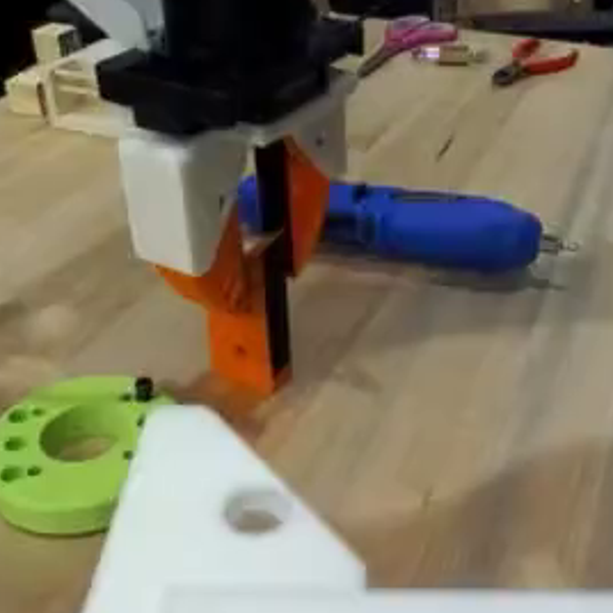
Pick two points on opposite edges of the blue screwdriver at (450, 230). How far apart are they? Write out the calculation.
Real size ≈ 4.4 cm
Edge pixels: (446, 266), (454, 195)
Apparent size = √((454 - 446)² + (266 - 195)²) = 71 px
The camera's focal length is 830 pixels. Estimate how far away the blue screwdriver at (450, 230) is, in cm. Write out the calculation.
Distance = focal length × real size / apparent size = 830 × 4.4 / 71 = 51.4 cm
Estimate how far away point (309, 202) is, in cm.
39.1
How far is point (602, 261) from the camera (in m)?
0.55
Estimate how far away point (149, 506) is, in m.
0.13
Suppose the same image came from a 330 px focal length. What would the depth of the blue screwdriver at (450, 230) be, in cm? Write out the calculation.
Distance = focal length × real size / apparent size = 330 × 4.4 / 71 = 20.5 cm
